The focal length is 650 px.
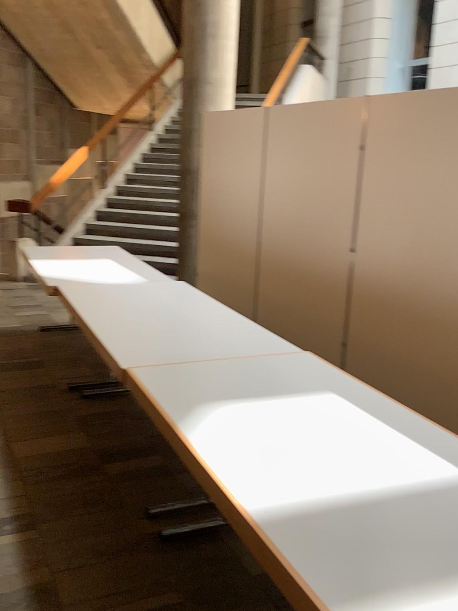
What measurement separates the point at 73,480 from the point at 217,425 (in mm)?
1357

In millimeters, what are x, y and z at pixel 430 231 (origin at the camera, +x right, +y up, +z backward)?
(1034, 379, -3374)

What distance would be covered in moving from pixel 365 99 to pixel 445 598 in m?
3.11

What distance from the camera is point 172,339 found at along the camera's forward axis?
9.87 ft

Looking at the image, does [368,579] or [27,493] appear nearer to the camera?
[368,579]

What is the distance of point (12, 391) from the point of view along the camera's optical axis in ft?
13.9

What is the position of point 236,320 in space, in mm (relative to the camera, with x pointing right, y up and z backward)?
(40, -81, -3464)

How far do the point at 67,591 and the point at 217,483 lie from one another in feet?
3.34

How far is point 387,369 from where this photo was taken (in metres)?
3.76

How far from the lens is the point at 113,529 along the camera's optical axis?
109 inches

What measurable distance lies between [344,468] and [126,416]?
91.2 inches

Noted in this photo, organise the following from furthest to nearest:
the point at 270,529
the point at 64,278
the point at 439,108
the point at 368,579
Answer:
1. the point at 64,278
2. the point at 439,108
3. the point at 270,529
4. the point at 368,579

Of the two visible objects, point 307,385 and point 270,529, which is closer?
point 270,529

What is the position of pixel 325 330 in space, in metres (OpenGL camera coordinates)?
(0.64, -0.16, -4.33)

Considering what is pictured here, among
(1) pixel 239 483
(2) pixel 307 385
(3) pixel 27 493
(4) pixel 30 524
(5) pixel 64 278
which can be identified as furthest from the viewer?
(5) pixel 64 278

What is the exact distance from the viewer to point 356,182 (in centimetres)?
392

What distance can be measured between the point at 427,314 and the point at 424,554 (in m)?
2.14

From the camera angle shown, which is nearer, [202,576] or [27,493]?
[202,576]

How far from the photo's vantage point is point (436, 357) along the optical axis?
3.39m

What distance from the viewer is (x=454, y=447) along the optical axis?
6.53 feet

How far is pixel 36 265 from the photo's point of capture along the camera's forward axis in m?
4.60

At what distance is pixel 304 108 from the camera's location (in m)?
4.42

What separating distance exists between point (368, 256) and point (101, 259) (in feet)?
6.89
